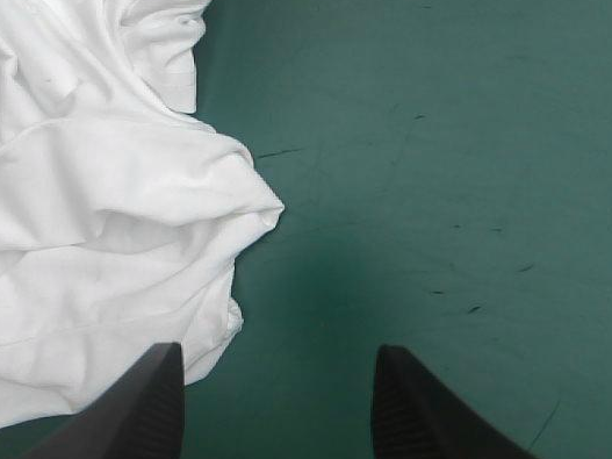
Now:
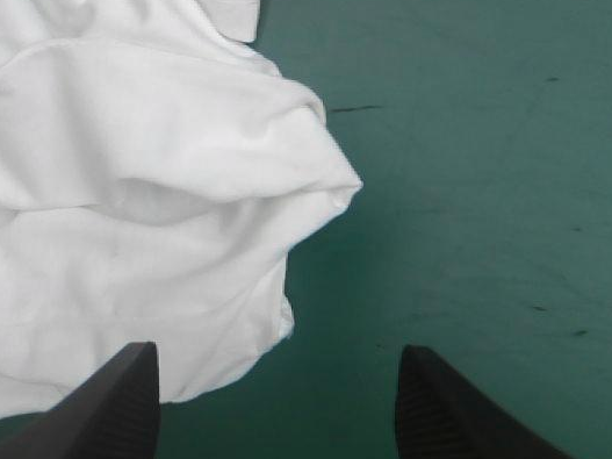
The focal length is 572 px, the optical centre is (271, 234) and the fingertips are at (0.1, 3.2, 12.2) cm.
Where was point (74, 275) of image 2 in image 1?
[69, 297]
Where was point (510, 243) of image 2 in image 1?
[406, 242]
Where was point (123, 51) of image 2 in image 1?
[95, 123]
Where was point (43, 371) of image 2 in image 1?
[46, 374]
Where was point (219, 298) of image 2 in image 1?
[178, 301]
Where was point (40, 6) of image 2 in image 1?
[37, 100]
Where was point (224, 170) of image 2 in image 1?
[175, 200]
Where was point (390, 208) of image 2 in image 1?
[311, 225]
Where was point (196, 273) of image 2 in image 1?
[162, 285]
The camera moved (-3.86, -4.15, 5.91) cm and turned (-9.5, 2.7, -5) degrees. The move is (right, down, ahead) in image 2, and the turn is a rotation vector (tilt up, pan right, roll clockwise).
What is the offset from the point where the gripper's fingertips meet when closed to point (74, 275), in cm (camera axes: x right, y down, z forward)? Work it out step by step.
Same point in image 1: (69, 297)
Lens distortion: small
Without the rotation = (69, 297) rotated by (9.5, -2.7, 5) degrees = (38, 183)
Shift in y = 183 − 275 = -92 px
Pixels from centre = 183 − 234 = -51 px
Depth = (focal length × move down − pixels from centre × move ahead) ÷ shift = (572 × (-4.15) − (-51) × 5.91) ÷ (-92) = (-2373.8 − (-301.41)) ÷ (-92) = -2072.39 ÷ (-92) = 22.5 cm
Right of the camera = (x − centre x) × depth ÷ focal length = (74 − 271) × 22.5 ÷ 572 = -7.7 cm
Down from the camera = (y − centre y) × depth ÷ focal length = (275 − 234) × 22.5 ÷ 572 = 1.6 cm
Offset = (right, down, depth) − fingertips = (-7.7, 1.6, 22.5) − (0.1, 3.2, 12.2) = (-7.8, -1.6, 10.3) cm
Between the fingers? no
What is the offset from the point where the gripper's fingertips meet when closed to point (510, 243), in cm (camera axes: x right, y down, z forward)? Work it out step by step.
Same point in image 1: (406, 242)
Lens distortion: small
Without the rotation = (406, 242) rotated by (9.5, -2.7, 5) degrees = (382, 158)
Shift in x = 382 − 510 = -128 px
Pixels from centre = 382 − 271 = 111 px
Depth = (focal length × move right − pixels from centre × move ahead) ÷ shift = (572 × (-3.86) − 111 × 5.91) ÷ (-128) = (-2207.92 − 656.01) ÷ (-128) = -2863.93 ÷ (-128) = 22.4 cm
Right of the camera = (x − centre x) × depth ÷ focal length = (510 − 271) × 22.4 ÷ 572 = 9.4 cm
Down from the camera = (y − centre y) × depth ÷ focal length = (243 − 234) × 22.4 ÷ 572 = 0.4 cm
Offset = (right, down, depth) − fingertips = (9.4, 0.4, 22.4) − (0.1, 3.2, 12.2) = (9.3, -2.8, 10.2) cm
Between the fingers? no
